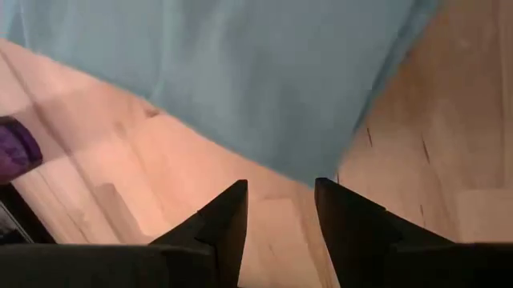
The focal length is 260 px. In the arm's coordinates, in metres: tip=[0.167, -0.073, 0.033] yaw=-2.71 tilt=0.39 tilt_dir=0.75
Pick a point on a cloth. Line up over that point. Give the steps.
Cloth: pixel (268, 70)
Where the gripper would land: (305, 147)
Gap right in the picture ≈ -0.022 m
Gap up in the picture ≈ 0.041 m
Picture right, in the arm's axes = (cos(yaw), sin(yaw)) = (cos(-2.71), sin(-2.71)) = (-0.908, -0.418)
Picture up, in the arm's axes = (-sin(yaw), cos(yaw)) = (0.418, -0.908)
Move = gap right × picture right + gap up × picture up = -0.022 × (-0.908, -0.418) + 0.041 × (0.418, -0.908) = (0.037, -0.028) m
New position = tip + move = (0.167, -0.073) + (0.037, -0.028) = (0.204, -0.101) m
Length of the move = √(0.037² + (-0.028)²) = 0.046 m
Lined up already (within 0.02 m)? 0.046 ≥ 0.02, so no
